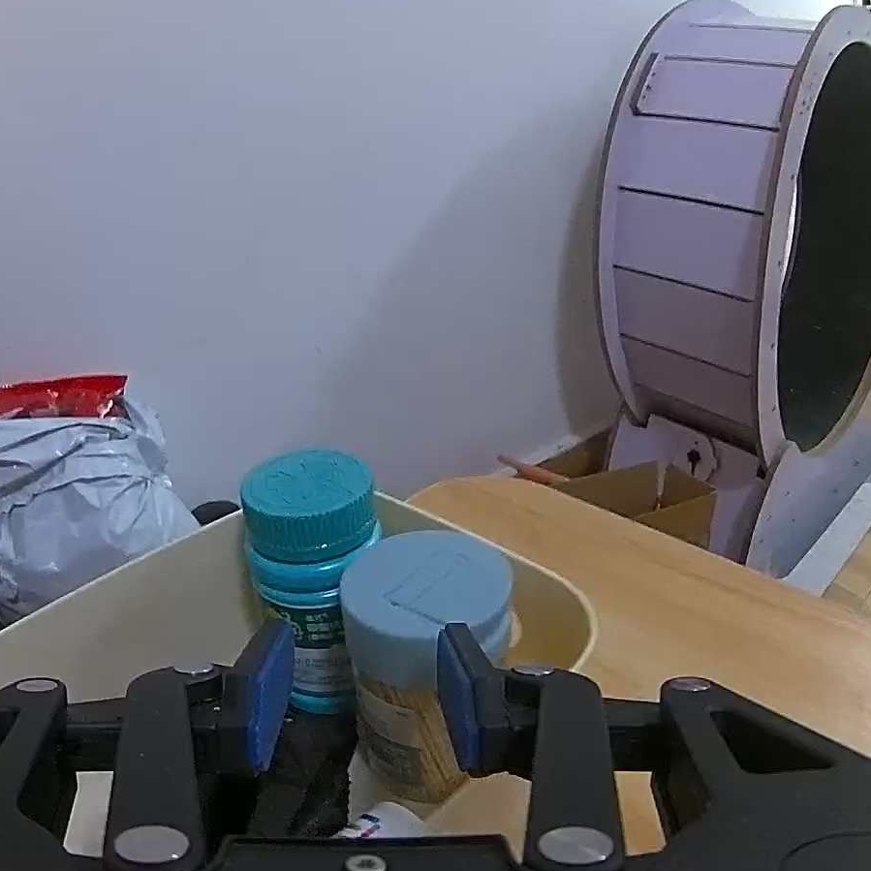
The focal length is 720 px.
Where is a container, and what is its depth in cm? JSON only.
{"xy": [310, 518], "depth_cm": 21.9}
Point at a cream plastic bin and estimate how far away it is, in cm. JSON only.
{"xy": [181, 602], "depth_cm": 25.2}
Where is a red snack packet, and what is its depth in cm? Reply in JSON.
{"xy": [68, 396], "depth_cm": 68.5}
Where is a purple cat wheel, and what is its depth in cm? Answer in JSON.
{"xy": [758, 165], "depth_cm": 74.0}
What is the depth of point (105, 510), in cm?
65.2
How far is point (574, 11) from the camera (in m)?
0.920
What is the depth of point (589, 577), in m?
0.319
